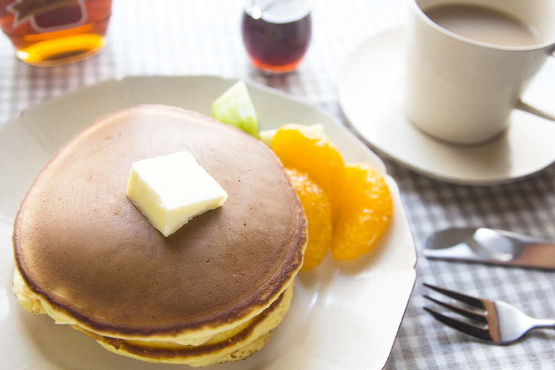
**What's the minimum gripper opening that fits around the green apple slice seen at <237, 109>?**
About 1.9 cm across.

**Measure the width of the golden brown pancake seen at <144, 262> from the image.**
Maybe 11.5 cm.

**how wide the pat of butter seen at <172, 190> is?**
About 3.3 cm, judging by the image.

